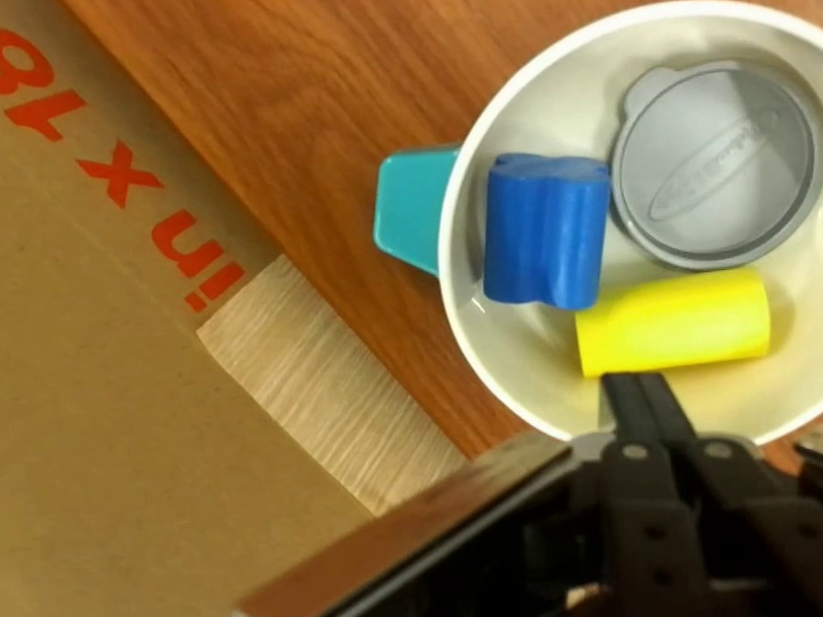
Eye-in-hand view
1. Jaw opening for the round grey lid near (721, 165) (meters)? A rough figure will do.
0.07 m
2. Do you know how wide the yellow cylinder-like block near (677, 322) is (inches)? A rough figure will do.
1 in
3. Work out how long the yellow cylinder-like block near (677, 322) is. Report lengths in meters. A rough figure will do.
0.06 m
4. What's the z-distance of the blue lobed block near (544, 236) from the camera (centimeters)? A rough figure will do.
21 cm
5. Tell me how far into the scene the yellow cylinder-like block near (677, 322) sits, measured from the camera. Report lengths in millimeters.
232 mm
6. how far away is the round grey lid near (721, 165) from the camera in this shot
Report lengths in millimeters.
235 mm
